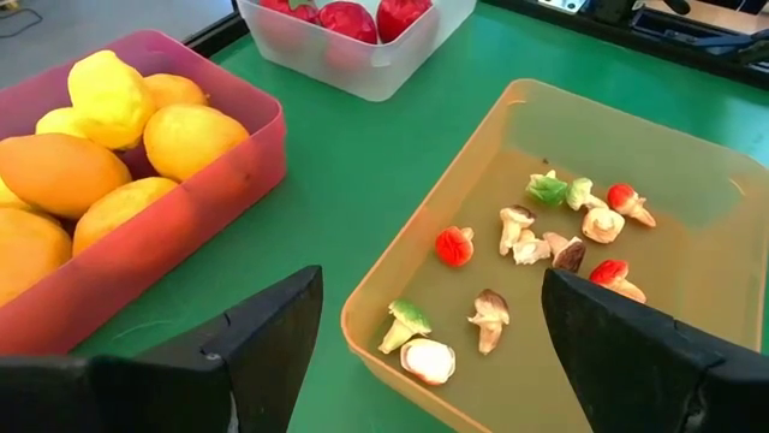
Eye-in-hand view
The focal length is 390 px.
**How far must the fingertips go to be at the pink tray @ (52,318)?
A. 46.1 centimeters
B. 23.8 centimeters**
B.

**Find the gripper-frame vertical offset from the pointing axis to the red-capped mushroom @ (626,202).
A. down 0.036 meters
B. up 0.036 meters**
A.

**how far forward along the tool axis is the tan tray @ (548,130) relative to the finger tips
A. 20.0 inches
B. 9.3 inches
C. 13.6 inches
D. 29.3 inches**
B.

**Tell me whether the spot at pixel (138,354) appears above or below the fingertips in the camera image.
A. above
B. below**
B.

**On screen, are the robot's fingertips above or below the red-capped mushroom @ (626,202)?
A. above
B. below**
B.

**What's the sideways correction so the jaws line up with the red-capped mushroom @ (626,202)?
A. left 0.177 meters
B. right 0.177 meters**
B.

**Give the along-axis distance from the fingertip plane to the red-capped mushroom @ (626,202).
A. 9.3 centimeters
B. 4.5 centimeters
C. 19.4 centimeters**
C.

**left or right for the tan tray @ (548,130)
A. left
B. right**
B.

